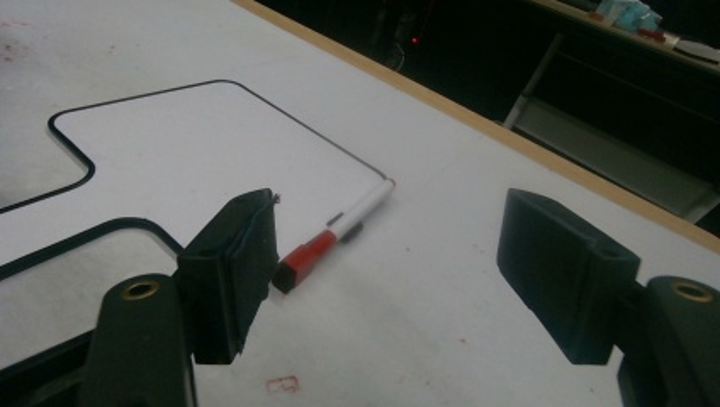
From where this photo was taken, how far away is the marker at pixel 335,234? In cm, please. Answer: Somewhere near 22.5 centimeters.
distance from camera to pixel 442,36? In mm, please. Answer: Depth: 1801 millimeters.
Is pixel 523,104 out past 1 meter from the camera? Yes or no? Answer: Yes.
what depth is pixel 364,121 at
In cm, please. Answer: It's roughly 37.0 centimeters from the lens.
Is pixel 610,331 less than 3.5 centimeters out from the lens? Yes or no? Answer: No.
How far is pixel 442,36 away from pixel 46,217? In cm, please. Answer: roughly 190.1 centimeters
